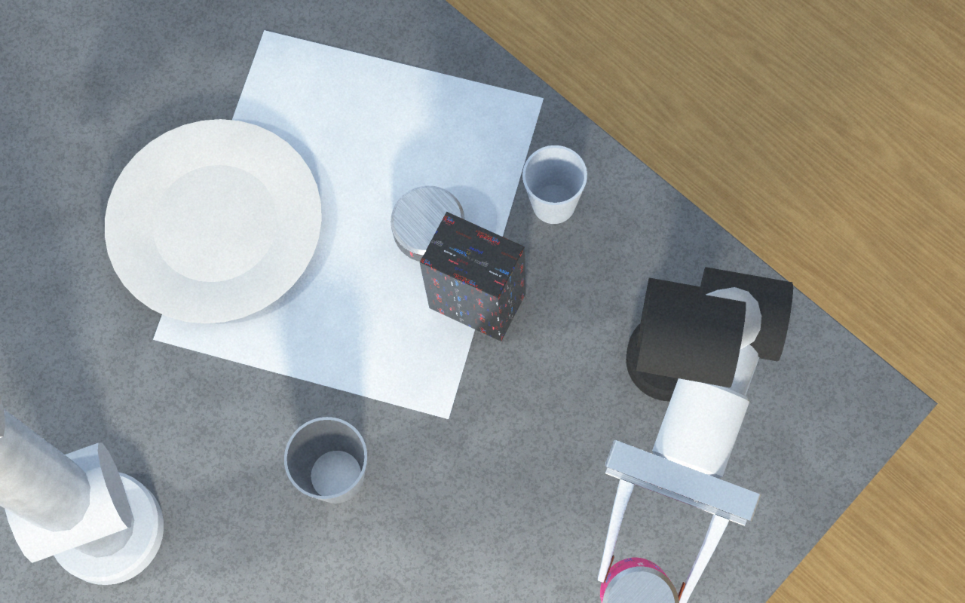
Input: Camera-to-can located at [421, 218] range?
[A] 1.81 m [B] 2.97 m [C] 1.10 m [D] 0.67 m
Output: [A] 1.81 m
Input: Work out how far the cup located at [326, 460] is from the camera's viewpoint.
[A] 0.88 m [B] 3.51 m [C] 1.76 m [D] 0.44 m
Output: [C] 1.76 m
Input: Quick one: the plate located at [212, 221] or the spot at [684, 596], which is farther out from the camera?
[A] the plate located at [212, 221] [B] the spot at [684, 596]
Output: [A] the plate located at [212, 221]
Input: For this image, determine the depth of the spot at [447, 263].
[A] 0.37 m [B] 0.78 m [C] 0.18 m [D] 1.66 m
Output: [D] 1.66 m
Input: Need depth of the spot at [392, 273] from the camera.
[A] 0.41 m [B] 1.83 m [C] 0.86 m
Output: [B] 1.83 m
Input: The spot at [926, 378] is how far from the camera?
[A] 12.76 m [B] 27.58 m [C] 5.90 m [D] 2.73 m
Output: [D] 2.73 m
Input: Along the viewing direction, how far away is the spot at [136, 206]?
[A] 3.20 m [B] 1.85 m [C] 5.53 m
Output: [B] 1.85 m
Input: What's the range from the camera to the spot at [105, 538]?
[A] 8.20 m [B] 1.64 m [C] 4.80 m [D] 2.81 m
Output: [B] 1.64 m
